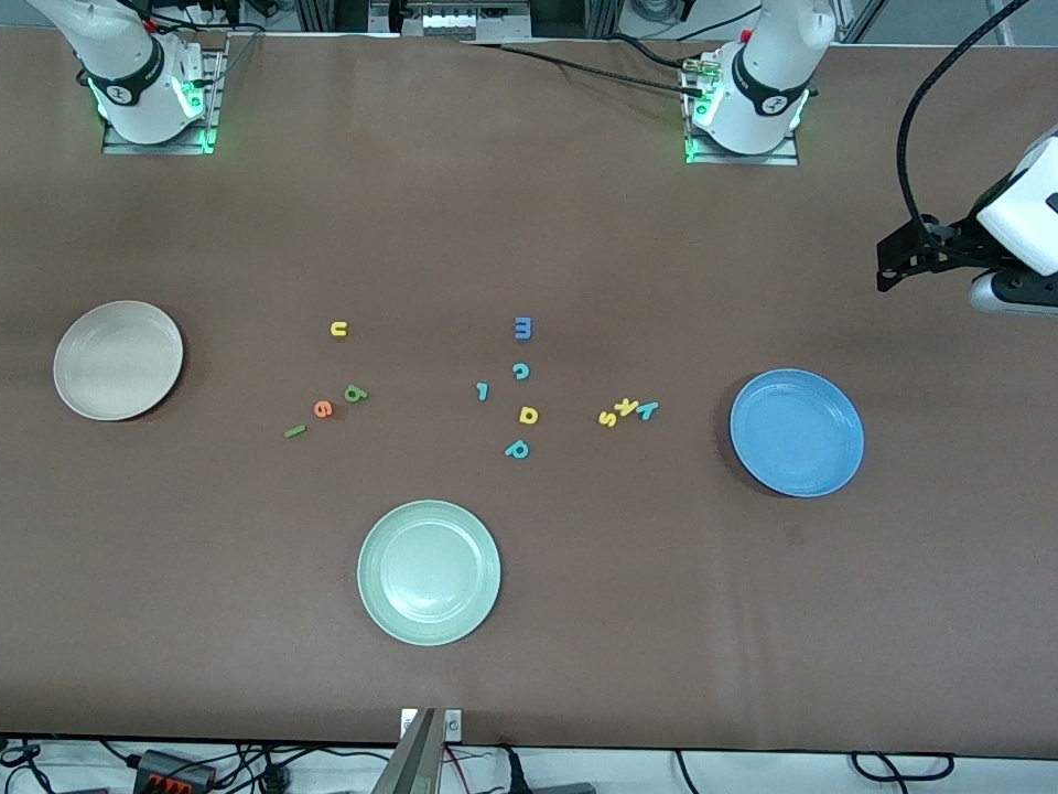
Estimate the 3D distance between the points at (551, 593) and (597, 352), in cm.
38.2
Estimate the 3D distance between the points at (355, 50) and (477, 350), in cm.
62.9
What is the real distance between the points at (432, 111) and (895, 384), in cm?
88.7
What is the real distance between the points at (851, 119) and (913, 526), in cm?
72.5
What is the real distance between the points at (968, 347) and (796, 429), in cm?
32.9
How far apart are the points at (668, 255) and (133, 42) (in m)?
0.912
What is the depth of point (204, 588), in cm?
102.4
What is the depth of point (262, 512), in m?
1.061
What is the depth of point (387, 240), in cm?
120.6
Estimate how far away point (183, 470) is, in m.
1.078
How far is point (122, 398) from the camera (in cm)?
111.3
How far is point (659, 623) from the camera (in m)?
1.009
